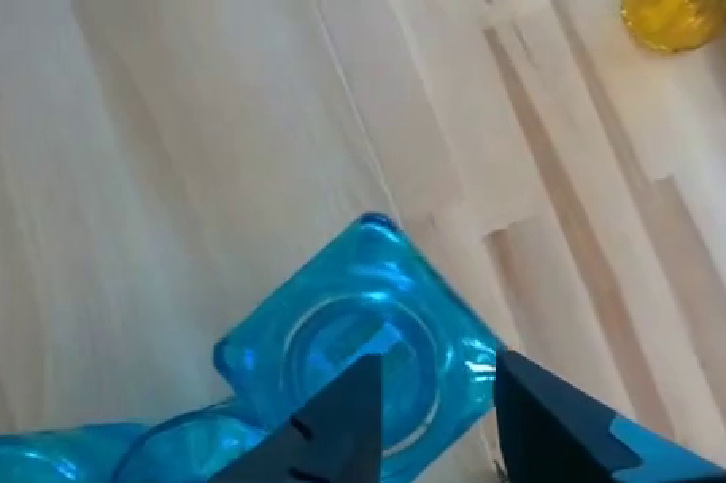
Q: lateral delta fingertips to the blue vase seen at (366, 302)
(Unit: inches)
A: 0.7 inches to the left
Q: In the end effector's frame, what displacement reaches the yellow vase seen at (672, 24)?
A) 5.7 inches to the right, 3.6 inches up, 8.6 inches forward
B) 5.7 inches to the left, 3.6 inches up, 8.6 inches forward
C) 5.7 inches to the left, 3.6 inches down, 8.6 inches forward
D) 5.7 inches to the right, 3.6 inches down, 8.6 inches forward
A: A
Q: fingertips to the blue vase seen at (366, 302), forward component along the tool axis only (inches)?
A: 1.2 inches
